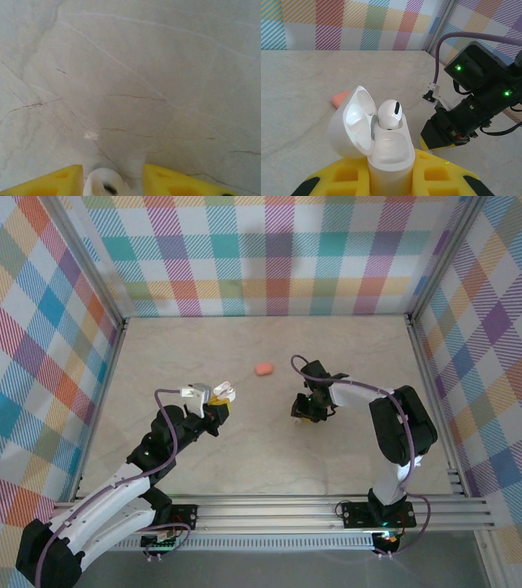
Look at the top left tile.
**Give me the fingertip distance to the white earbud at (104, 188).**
1.0 cm away.

